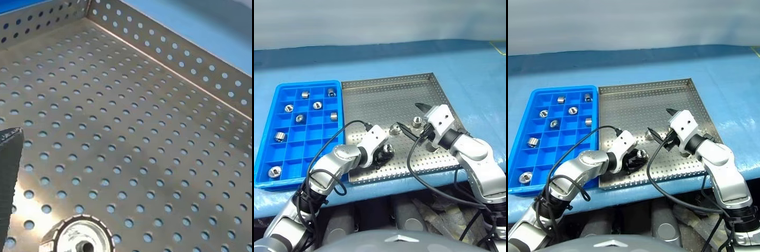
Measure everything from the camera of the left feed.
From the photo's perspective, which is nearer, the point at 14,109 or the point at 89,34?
the point at 14,109

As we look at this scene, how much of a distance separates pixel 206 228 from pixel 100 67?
19.5cm

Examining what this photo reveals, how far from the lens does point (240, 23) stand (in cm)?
54.0

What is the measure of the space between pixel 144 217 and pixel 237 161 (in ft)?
0.415

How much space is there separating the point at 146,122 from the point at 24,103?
0.115m

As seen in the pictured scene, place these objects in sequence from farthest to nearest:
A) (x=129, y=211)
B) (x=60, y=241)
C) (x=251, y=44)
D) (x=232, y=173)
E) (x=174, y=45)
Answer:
(x=251, y=44)
(x=174, y=45)
(x=232, y=173)
(x=129, y=211)
(x=60, y=241)

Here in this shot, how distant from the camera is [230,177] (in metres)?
0.320

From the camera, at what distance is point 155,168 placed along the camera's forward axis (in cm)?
29.8

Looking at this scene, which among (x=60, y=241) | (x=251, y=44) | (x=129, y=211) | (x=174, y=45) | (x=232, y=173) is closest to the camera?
(x=60, y=241)

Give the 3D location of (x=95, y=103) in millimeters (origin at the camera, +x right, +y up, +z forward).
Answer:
(-29, 21, 329)

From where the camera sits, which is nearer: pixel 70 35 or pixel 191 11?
pixel 70 35

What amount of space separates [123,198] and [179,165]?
0.225ft

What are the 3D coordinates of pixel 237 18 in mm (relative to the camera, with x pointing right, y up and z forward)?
(177, 172, 554)

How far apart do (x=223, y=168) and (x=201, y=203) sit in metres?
0.053

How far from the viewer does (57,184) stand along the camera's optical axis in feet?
0.832

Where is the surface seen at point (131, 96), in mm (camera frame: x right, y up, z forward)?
(5, 30, 357)

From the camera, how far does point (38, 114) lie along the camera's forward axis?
0.294 metres

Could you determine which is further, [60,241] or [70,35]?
[70,35]

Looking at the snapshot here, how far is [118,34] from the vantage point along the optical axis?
1.409ft

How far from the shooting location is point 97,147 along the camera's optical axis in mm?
292

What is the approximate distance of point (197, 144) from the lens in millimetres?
338

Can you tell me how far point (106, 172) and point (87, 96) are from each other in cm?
8.9

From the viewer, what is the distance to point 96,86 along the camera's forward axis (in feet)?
1.145
